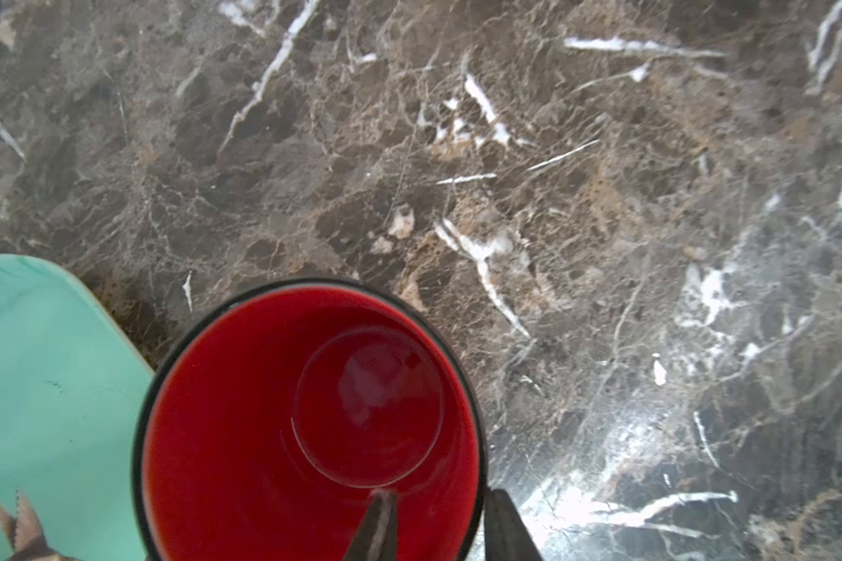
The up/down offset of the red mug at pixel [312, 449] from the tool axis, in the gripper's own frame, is 0.033 m down.
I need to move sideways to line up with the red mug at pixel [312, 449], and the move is 0.056 m to the left.
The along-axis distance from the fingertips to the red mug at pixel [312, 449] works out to 0.051 m.
